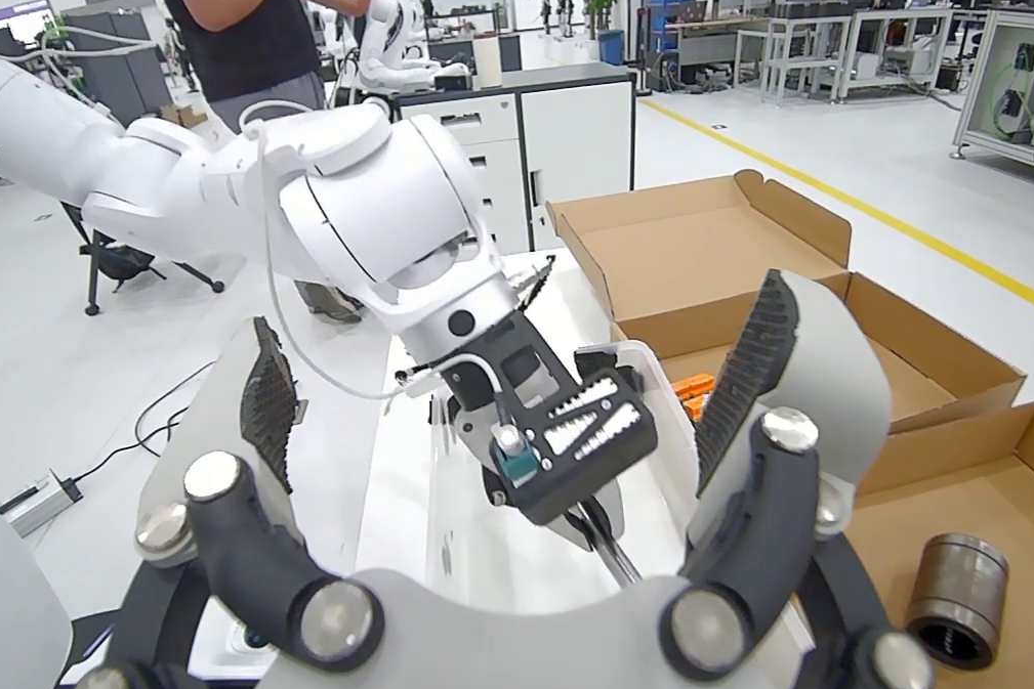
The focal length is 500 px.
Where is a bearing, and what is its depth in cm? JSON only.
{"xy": [956, 601], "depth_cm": 28.1}
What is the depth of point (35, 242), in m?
3.146
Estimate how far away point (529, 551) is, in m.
0.396
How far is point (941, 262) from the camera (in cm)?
204.0
